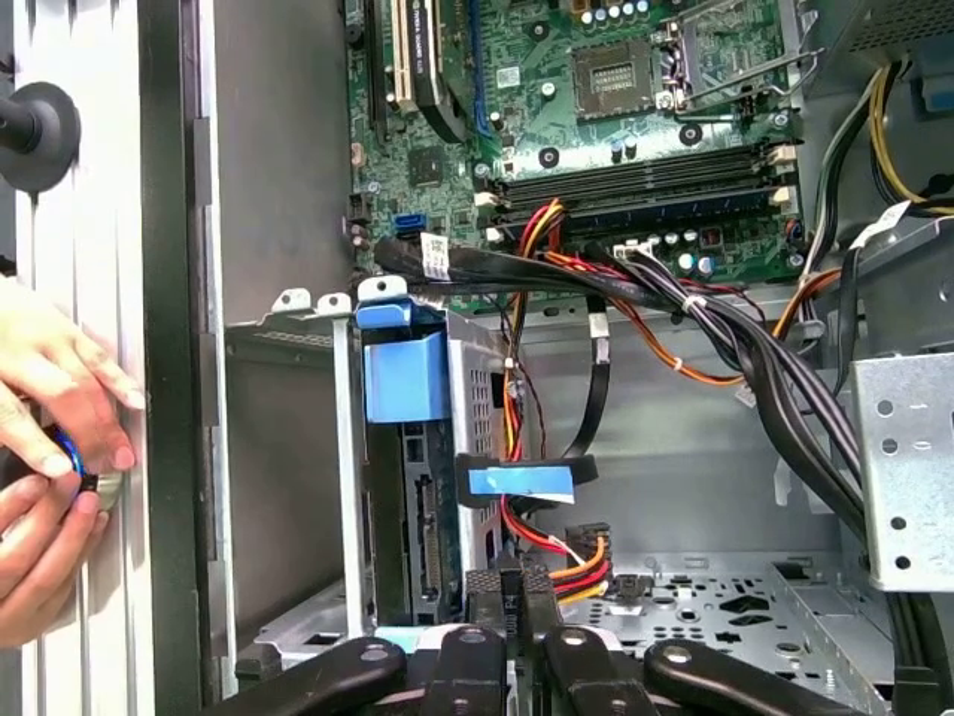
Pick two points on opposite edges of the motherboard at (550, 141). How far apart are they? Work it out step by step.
Real span ≈ 24.3 cm
Opposite edges: (352, 141), (796, 141)
Apparent span = 796 - 352 = 444 px
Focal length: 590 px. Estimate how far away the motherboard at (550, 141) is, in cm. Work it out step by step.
Distance from the camera = focal length · real span / apparent span = 590 · 24.3 / 444 = 32.3 cm
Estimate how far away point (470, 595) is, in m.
0.139
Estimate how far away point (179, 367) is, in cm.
19.5
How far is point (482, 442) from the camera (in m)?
0.221
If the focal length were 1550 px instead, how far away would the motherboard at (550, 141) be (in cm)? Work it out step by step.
Distance from the camera = focal length · real span / apparent span = 1550 · 24.3 / 444 = 84.8 cm
